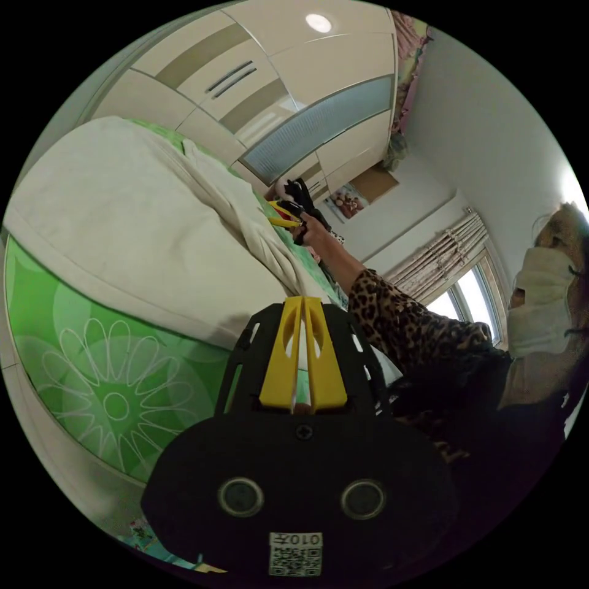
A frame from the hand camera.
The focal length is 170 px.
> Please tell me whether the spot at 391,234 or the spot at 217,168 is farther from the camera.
spot at 391,234
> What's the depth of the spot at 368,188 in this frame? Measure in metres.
2.25
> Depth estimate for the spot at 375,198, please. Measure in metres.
2.26
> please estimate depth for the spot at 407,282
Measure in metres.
2.07
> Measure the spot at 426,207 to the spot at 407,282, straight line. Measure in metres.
1.34
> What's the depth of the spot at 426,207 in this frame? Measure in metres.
2.01
